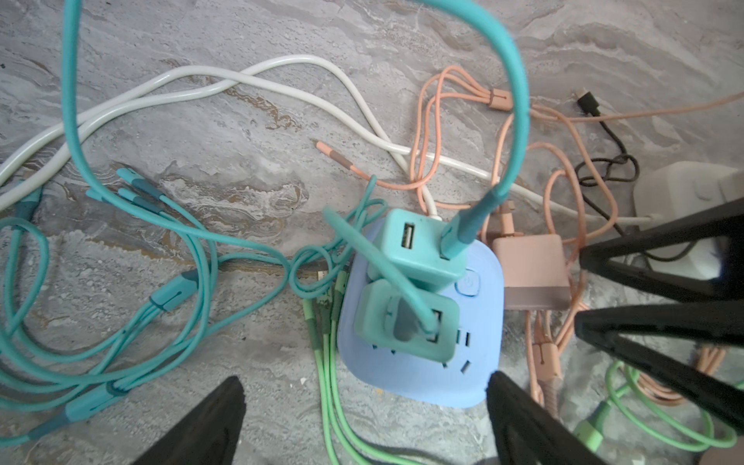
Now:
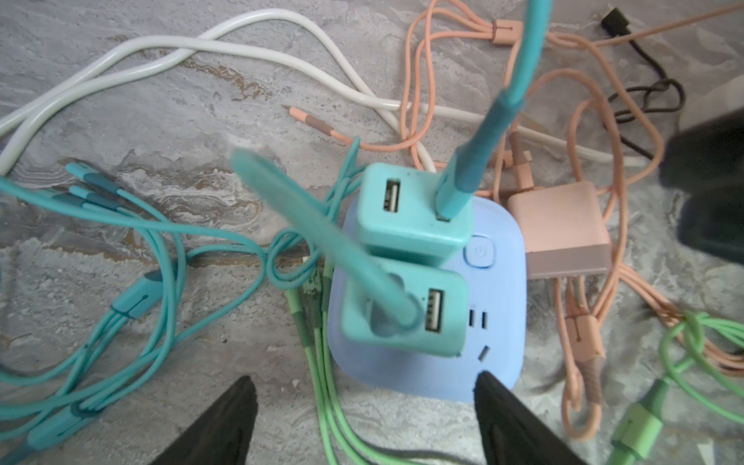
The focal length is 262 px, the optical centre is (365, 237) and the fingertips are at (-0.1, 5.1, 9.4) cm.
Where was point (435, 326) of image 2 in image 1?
[434, 338]
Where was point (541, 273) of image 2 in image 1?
[515, 305]
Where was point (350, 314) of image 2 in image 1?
[372, 321]
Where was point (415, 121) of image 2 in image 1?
[422, 166]
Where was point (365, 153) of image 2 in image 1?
[377, 187]
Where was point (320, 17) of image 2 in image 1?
[347, 66]
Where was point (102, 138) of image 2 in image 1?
[148, 147]
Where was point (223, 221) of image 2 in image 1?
[250, 232]
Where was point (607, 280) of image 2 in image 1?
[568, 316]
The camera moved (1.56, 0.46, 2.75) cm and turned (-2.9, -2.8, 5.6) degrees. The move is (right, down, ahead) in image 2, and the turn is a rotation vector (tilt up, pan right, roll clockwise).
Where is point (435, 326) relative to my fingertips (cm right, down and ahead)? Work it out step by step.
In image 1: (434, 338)
Lens distortion: small
With the camera's turn undone = (434, 338) rotated by (2.9, 2.8, -5.6) degrees = (455, 317)
Shift in x = 455 - 435 = 20 px
Pixels from centre = 455 - 365 = 90 px
Depth = (focal length * move right - pixels from centre * move ahead) / shift = (262 * 1.56 - 90 * 2.75) / 20 = (408.72 - 247.5) / 20 = 161.22 / 20 = 8.1 cm
Right of the camera = (x - centre x) * depth / focal length = (435 - 365) * 8.1 / 262 = 2.2 cm
Down from the camera = (y - centre y) * depth / focal length = (326 - 237) * 8.1 / 262 = 2.8 cm
From the fingertips = (right, down, depth) - fingertips = (2.2, 2.8, 8.1) - (-0.1, 5.1, 9.4) = (2.3, -2.3, -1.3) cm
If I closed now, would that point be between the fingertips? no
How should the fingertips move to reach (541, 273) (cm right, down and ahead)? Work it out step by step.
In image 1: (515, 305)
Lens distortion: small
With the camera's turn undone = (515, 305) rotated by (2.9, 2.8, -5.6) degrees = (536, 277)
Shift in x = 536 - 541 = -5 px, too small to triangulate
Depth ~ 13.9 cm
Right of the camera = (x - centre x) * depth / focal length = (541 - 365) * 13.9 / 262 = 9.3 cm
Down from the camera = (y - centre y) * depth / focal length = (273 - 237) * 13.9 / 262 = 1.9 cm
From the fingertips = (right, down, depth) - fingertips = (9.3, 1.9, 13.9) - (-0.1, 5.1, 9.4) = (9.4, -3.2, 4.5) cm
If I closed now, would that point be between the fingertips? no
